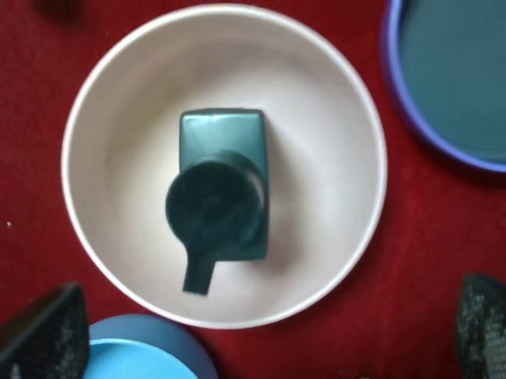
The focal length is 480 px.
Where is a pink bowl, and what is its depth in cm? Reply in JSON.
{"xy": [347, 118], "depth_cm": 24.1}
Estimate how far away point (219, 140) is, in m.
0.19
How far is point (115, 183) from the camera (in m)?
0.26
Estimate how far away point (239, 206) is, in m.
0.15
